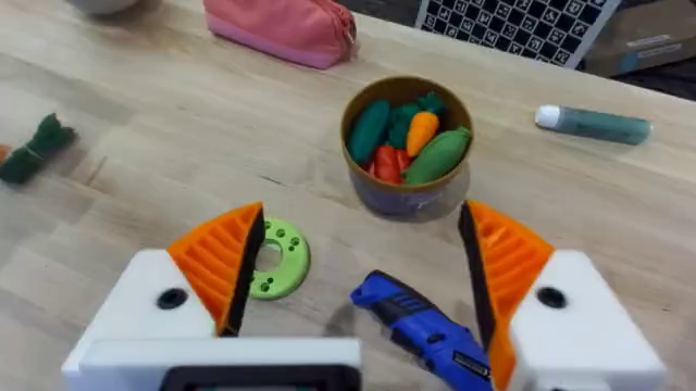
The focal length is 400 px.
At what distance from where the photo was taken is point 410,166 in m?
0.425

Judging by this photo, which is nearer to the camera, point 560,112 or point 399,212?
point 399,212

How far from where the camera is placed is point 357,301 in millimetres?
411

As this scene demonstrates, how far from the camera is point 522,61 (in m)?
0.584

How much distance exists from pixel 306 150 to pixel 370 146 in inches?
4.79

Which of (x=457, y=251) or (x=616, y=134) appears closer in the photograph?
(x=457, y=251)

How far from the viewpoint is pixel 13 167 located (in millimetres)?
493

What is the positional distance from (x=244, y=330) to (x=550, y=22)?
1.404 metres

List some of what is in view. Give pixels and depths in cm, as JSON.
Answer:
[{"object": "bucket", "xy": [408, 142], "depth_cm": 42.6}]

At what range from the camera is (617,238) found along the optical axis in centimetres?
45.9

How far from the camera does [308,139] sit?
1.724 feet

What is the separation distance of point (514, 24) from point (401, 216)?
48.98 inches

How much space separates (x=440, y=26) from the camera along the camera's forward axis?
1.597 m

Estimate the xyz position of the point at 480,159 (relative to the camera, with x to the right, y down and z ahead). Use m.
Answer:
(0.163, -0.040, 0.509)

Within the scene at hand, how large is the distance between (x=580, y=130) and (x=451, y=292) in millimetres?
276

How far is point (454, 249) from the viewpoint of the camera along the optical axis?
17.91 inches

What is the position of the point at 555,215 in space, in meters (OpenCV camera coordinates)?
(0.240, 0.031, 0.473)

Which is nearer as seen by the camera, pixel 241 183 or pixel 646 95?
pixel 241 183
